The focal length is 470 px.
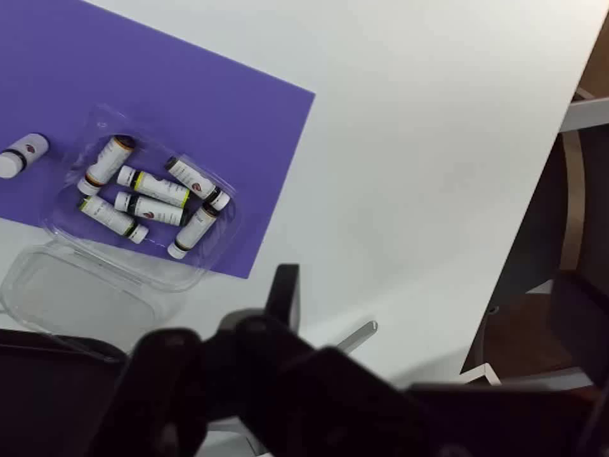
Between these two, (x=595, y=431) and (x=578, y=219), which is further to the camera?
(x=578, y=219)

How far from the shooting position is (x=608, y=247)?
792mm

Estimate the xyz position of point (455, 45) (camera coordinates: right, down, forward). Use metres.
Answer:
(0.172, -0.208, 0.519)

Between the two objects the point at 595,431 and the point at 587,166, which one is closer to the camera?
the point at 595,431

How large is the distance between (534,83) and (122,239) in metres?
0.54

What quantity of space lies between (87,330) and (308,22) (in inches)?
19.03

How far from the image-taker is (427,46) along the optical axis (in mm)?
517

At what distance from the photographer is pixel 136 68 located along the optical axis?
19.70 inches

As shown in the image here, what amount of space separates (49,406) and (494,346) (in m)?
1.64

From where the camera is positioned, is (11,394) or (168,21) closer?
(168,21)

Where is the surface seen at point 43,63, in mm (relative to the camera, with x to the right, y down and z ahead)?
(-261, -166, 491)

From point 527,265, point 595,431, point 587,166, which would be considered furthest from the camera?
point 527,265

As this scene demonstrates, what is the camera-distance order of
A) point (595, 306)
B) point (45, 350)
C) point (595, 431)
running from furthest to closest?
point (45, 350)
point (595, 306)
point (595, 431)

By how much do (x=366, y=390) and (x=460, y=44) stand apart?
0.52 metres

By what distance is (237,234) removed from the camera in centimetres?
60.0

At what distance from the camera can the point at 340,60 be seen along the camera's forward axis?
0.52 metres

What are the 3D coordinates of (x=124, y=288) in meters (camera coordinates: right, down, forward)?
(-0.231, 0.078, 0.620)

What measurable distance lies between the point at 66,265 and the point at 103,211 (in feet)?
0.36

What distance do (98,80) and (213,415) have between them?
1.555 feet

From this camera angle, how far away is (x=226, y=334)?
11.7 cm

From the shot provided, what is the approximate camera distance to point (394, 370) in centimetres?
74.4

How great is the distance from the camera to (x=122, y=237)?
22.92 inches

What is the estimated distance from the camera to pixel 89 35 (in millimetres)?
483
